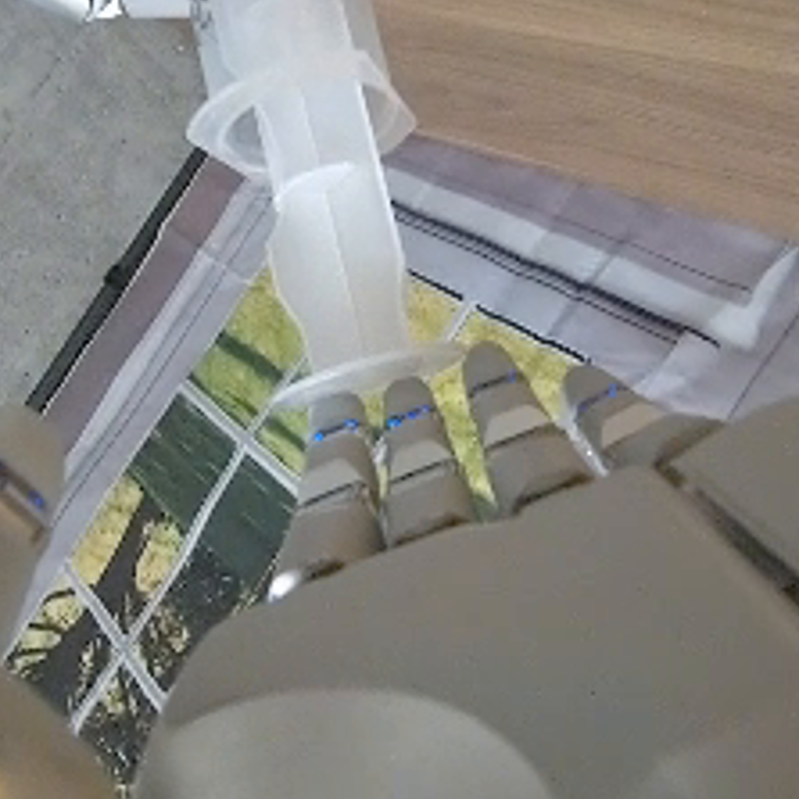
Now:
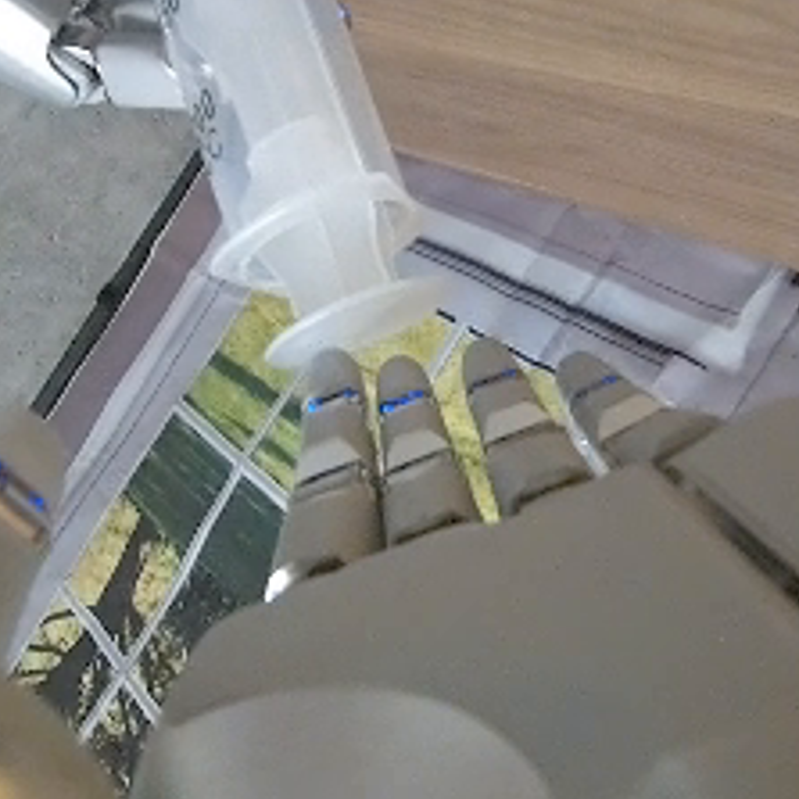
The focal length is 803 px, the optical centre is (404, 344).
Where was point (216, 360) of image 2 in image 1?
[221, 340]
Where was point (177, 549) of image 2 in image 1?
[180, 528]
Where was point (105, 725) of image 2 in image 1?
[105, 704]
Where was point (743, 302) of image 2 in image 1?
[757, 279]
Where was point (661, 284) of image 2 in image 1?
[675, 262]
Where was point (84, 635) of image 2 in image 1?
[84, 614]
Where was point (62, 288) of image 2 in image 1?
[69, 268]
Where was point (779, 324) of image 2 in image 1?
[794, 300]
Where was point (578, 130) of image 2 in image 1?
[591, 101]
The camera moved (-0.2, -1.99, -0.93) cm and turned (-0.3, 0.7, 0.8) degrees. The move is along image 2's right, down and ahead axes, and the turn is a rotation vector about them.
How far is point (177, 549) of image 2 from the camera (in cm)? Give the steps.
In image 1: (180, 528)
Lens distortion: small, but non-square pixels can throw off triangulation
Depth by eye ≈ 72.9 cm
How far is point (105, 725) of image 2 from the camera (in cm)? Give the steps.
In image 1: (105, 704)
Lens distortion: small, but non-square pixels can throw off triangulation
Depth by eye ≈ 68.6 cm
